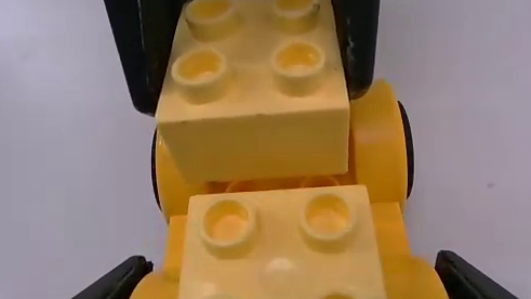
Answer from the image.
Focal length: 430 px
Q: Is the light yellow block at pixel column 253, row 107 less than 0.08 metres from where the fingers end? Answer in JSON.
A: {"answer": true}
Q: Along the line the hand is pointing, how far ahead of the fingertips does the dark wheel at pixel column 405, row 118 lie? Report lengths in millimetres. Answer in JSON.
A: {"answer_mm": 25}
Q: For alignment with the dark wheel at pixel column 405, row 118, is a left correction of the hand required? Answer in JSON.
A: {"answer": false}
